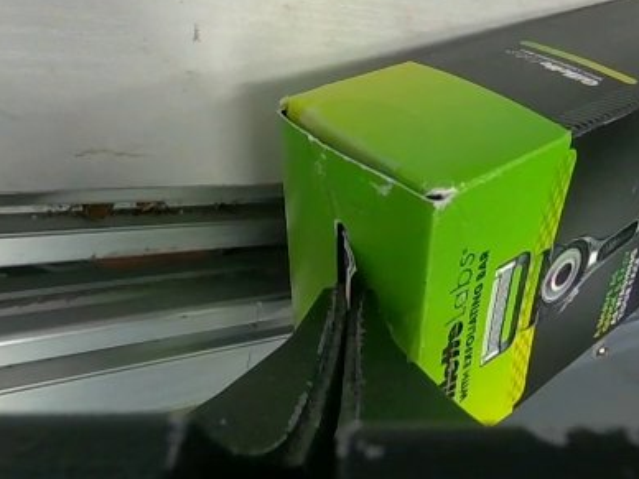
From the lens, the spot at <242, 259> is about 21.9 centimeters away.
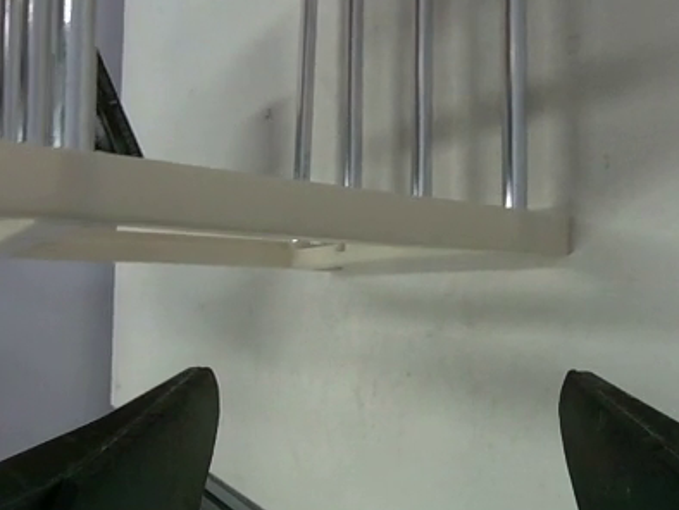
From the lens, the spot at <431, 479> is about 32.9 centimeters away.
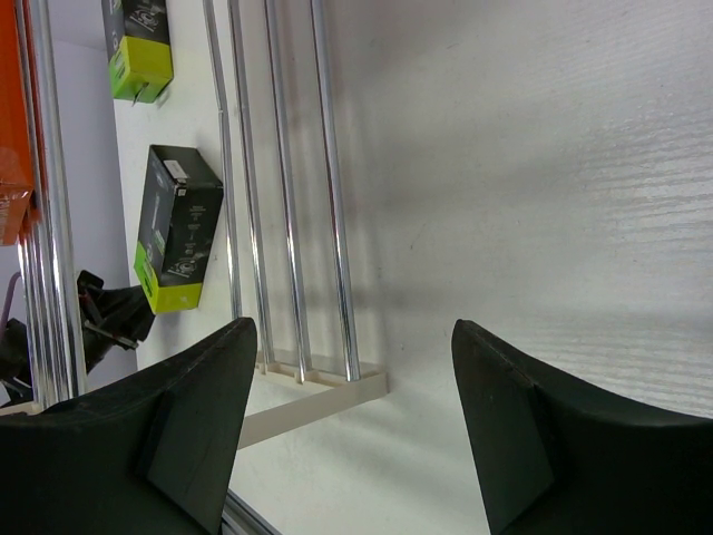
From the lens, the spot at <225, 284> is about 49.8 centimeters away.
